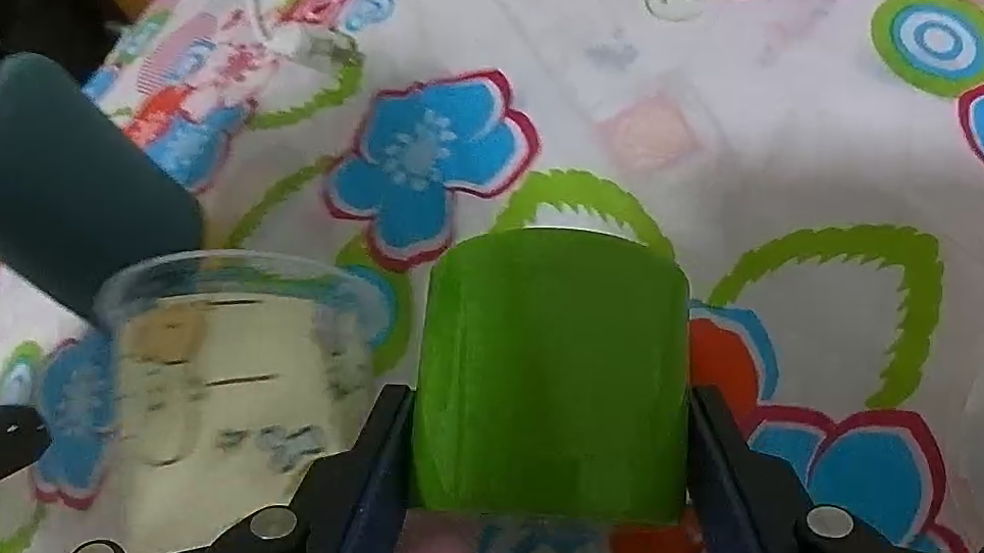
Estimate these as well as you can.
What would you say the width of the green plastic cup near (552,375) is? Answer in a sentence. The real-world width of the green plastic cup near (552,375) is close to 4.7 cm.
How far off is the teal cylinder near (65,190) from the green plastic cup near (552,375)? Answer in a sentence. Measured in 3D, the distance from the green plastic cup near (552,375) to the teal cylinder near (65,190) is 15.3 cm.
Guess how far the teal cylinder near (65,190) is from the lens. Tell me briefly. The depth of the teal cylinder near (65,190) is 14.3 cm.
